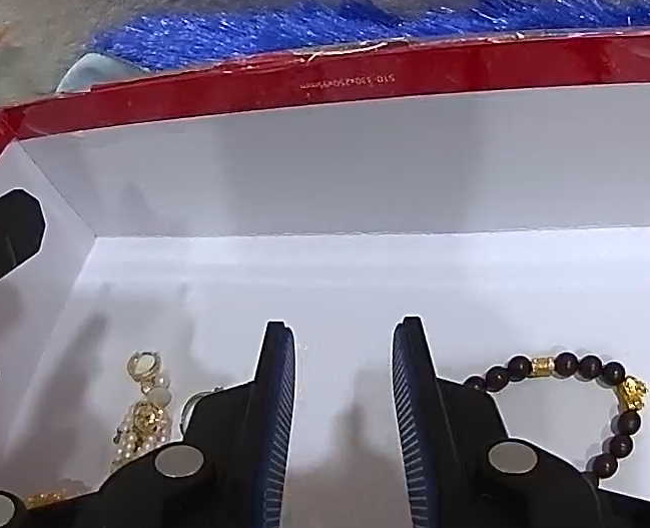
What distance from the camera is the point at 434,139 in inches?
7.75

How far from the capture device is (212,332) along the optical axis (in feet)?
0.81

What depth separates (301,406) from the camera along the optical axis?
0.22 metres

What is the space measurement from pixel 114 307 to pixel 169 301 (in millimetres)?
29

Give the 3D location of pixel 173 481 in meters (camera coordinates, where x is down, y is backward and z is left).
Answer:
(0.029, -0.078, 0.020)

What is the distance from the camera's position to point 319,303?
0.24 metres

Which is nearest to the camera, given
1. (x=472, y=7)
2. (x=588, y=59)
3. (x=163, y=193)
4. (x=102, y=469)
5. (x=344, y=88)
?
(x=588, y=59)

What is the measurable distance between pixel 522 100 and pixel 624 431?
10.8cm

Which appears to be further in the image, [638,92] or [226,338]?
[226,338]

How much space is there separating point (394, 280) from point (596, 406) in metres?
0.09

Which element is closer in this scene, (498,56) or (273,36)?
(498,56)

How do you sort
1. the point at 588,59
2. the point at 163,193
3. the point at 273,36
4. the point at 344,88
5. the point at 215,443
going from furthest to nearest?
the point at 273,36 > the point at 163,193 > the point at 344,88 > the point at 588,59 > the point at 215,443

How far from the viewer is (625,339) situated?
193 millimetres

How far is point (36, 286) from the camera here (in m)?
0.27

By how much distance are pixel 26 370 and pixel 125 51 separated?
178 mm

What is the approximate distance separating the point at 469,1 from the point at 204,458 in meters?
0.26

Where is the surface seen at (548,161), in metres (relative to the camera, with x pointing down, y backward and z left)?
(-0.033, -0.195, -0.074)

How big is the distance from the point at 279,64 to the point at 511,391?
5.06 inches

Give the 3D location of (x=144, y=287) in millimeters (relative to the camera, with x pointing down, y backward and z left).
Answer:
(11, -272, 81)

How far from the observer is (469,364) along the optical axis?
8.14 inches

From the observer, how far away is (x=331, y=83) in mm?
187

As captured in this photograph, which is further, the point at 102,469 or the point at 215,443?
the point at 102,469

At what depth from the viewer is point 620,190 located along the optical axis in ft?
0.65
